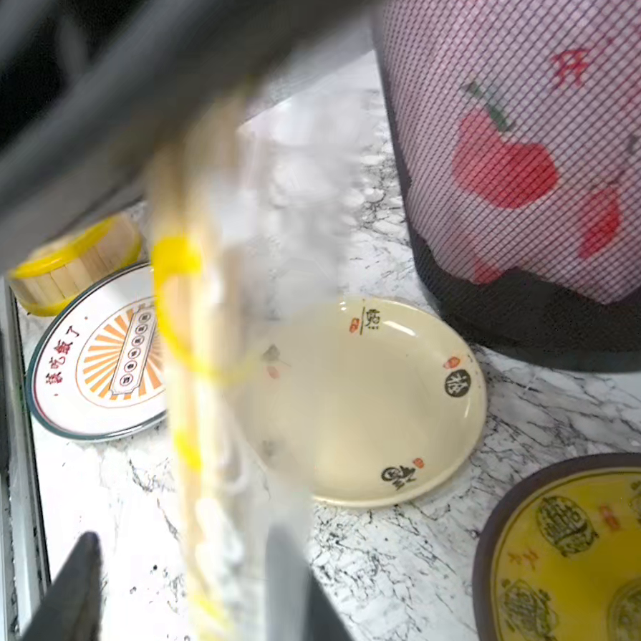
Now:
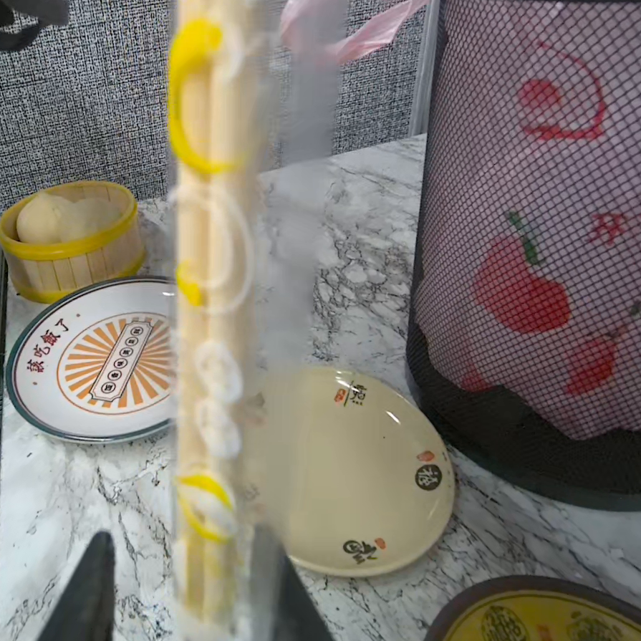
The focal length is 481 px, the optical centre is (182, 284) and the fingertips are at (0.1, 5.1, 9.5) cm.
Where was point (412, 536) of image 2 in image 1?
[450, 447]
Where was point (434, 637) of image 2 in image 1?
[486, 544]
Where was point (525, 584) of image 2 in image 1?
[576, 467]
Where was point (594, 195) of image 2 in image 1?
[546, 35]
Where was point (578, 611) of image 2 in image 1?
[638, 481]
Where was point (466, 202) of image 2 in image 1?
[427, 88]
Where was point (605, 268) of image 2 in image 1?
[580, 112]
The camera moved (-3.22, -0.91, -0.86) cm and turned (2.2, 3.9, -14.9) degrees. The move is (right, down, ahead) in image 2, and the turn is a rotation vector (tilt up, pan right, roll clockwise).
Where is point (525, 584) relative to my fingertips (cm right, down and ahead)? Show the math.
Match in image 1: (576, 467)
Lens distortion: small
Corrected for the turn = (576, 467) rotated by (-2.2, -3.9, 14.9) degrees = (472, 568)
Shift in x = 472 − 525 = -53 px
Pixels from centre = 472 − 182 = 290 px
Depth = (focal length × move right − pixels from centre × move ahead) / shift = (481 × (-3.22) − 290 × (-0.86)) / (-53) = (-1548.82 − (-249.4)) / (-53) = -1299.42 / (-53) = 24.5 cm
Right of the camera ≈ 17.5 cm
Down from the camera ≈ 14.3 cm
From the fingertips = (right, down, depth) − fingertips = (17.5, 14.3, 24.5) − (0.1, 5.1, 9.5) = (17.4, 9.2, 15.0) cm
Between the fingers? no
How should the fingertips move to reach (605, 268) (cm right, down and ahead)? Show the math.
Match in image 1: (580, 112)
Lens distortion: small
Corrected for the turn = (580, 112) rotated by (-2.2, -3.9, 14.9) degrees = (551, 238)
Shift in x = 551 − 605 = -54 px
Pixels from centre = 551 − 182 = 369 px
Depth = (focal length × move right − pixels from centre × move ahead) / shift = (481 × (-3.22) − 369 × (-0.86)) / (-54) = (-1548.82 − (-317.34)) / (-54) = -1231.48 / (-54) = 22.8 cm
Right of the camera = (x − centre x) × depth / focal length = (605 − 182) × 22.8 / 481 = 20.1 cm
Down from the camera = (y − centre y) × depth / focal length = (268 − 284) × 22.8 / 481 = -0.8 cm
From the fingertips = (right, down, depth) − fingertips = (20.1, -0.8, 22.8) − (0.1, 5.1, 9.5) = (20.0, -5.9, 13.3) cm
Between the fingers? no
